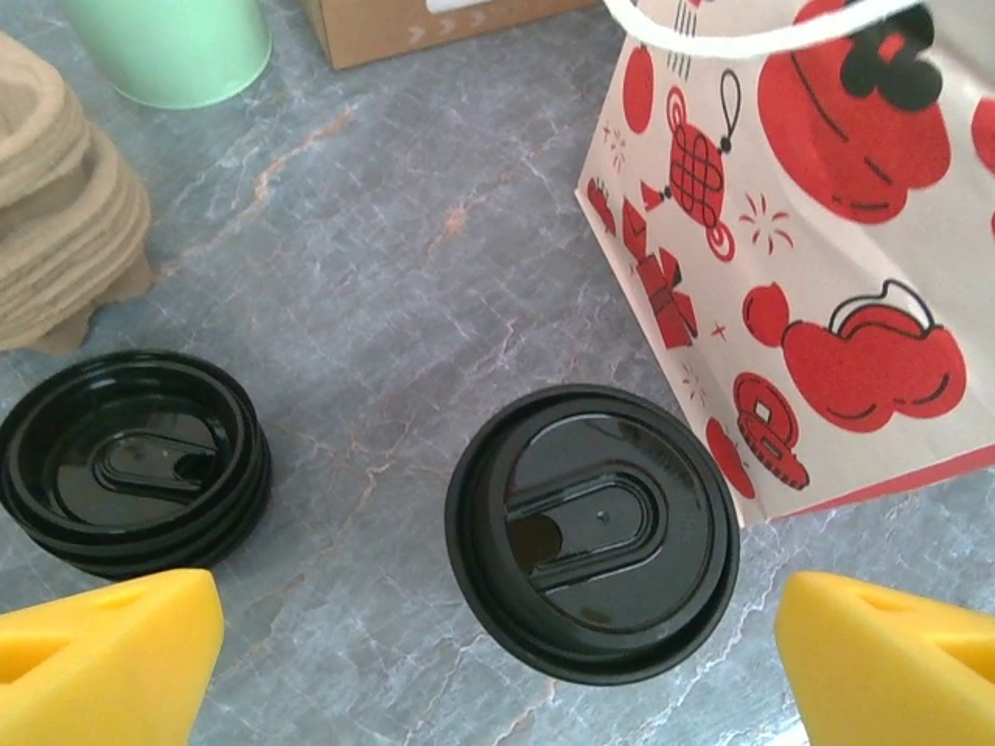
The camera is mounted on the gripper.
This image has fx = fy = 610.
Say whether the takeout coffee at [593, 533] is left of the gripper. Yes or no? no
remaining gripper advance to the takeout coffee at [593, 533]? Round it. approx. 7 centimetres
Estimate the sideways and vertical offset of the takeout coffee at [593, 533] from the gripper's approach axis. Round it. right by 3 centimetres, then down by 4 centimetres
